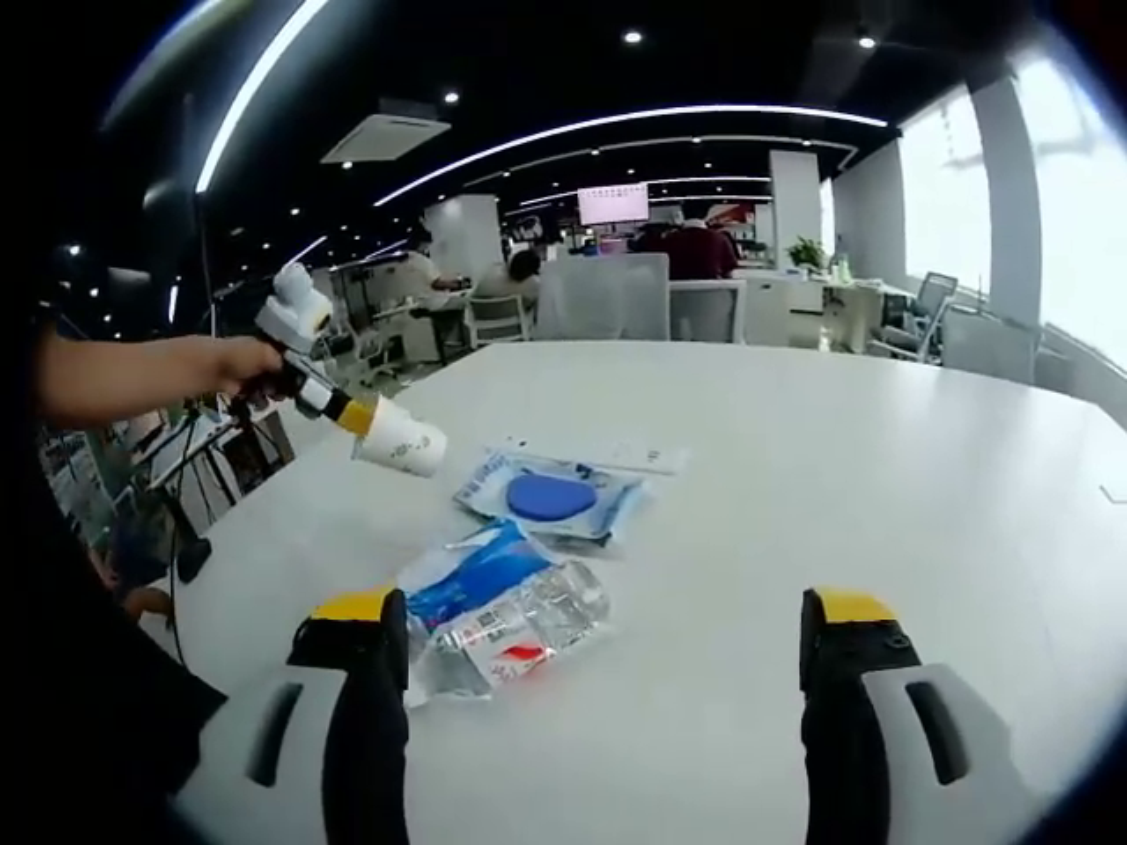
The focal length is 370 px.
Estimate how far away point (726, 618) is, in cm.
27.1
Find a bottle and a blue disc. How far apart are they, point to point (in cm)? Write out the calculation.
Bottle: pixel (495, 643), depth ≈ 21.8 cm
Blue disc: pixel (537, 497), depth ≈ 42.7 cm
Difference in the image plane ≈ 6.7 cm
Depth difference = 42.7 - 21.8 = 20.9 cm
Total distance = √(difference in the image plane² + depth difference²) = √(6.7² + 20.9²) = 21.9 cm
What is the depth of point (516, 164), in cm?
442.3
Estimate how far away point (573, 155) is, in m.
4.351
